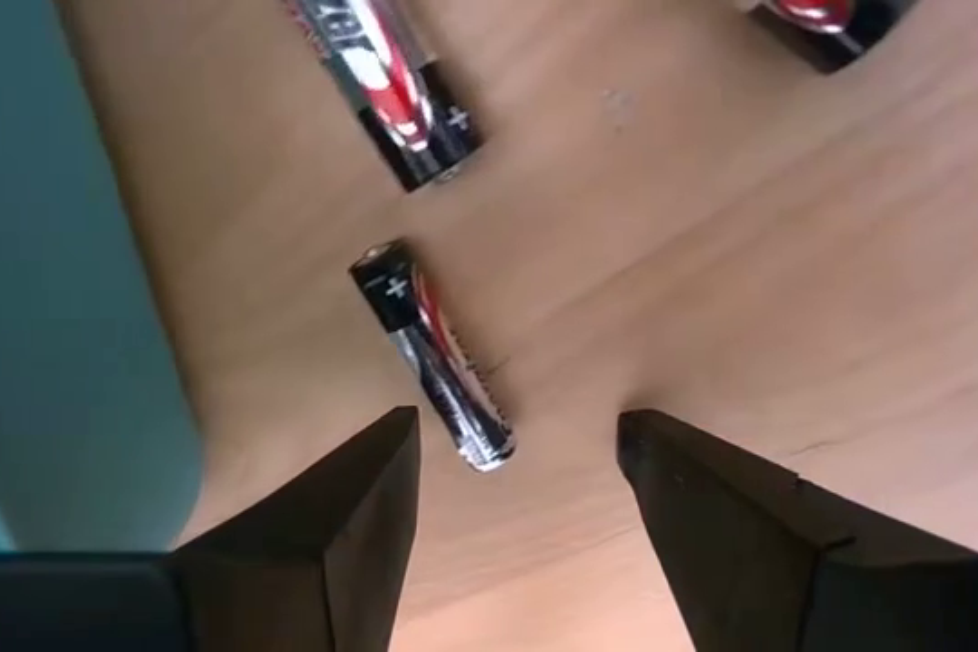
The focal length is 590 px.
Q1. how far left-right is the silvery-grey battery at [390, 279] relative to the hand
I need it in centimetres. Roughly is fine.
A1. left 2 cm

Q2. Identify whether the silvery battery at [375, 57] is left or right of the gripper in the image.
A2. left

